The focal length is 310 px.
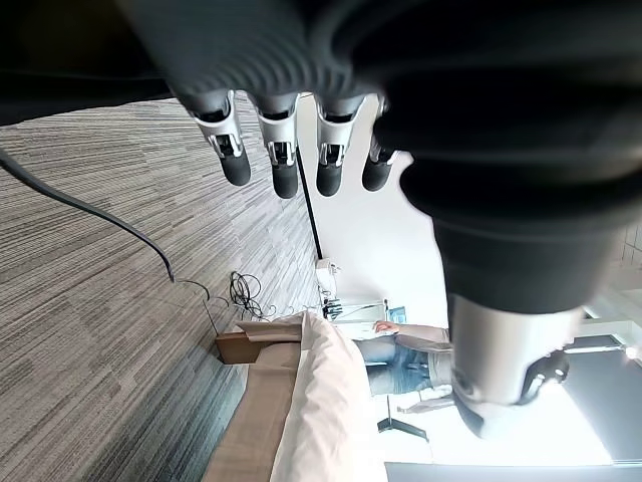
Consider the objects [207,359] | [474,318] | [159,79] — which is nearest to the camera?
[474,318]

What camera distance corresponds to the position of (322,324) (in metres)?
0.999

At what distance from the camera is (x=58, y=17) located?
128mm

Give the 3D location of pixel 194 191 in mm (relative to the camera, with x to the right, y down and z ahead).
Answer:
(-472, -239, 1115)

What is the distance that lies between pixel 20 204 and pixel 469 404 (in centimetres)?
79.7

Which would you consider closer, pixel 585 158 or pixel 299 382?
pixel 585 158

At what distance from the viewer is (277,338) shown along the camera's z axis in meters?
1.052

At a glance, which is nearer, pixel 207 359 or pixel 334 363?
pixel 334 363

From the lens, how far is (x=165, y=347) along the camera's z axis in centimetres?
90.1

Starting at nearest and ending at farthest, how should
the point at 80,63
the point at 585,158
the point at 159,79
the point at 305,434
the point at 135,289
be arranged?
1. the point at 585,158
2. the point at 80,63
3. the point at 159,79
4. the point at 305,434
5. the point at 135,289

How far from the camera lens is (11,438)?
20.87 inches

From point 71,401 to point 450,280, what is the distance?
32.64 inches

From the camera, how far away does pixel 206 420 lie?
3.435 ft

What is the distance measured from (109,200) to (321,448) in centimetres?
75.7

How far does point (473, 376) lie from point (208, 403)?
1146mm

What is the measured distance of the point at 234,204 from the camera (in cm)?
138.0

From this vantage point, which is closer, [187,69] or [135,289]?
[187,69]

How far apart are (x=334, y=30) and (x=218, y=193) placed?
1.301 meters

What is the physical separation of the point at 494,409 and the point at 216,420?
46.68 inches

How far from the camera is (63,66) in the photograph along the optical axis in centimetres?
14.6

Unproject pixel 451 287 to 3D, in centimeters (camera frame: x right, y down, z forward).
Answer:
(4.0, 0.9, 10.0)

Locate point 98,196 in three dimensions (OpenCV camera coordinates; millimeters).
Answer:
(-543, -149, 750)

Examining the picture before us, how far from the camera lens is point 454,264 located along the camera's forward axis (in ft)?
0.300
